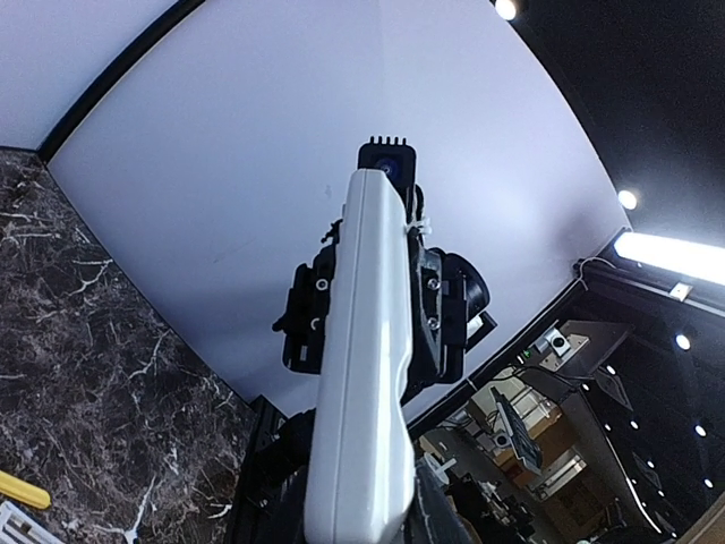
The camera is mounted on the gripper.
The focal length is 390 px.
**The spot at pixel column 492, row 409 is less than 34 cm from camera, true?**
No

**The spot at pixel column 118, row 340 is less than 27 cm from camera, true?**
No

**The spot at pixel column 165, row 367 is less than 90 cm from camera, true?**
Yes

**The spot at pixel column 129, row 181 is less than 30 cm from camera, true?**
No

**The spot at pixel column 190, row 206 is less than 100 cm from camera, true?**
Yes

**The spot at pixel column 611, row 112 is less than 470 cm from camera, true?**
Yes

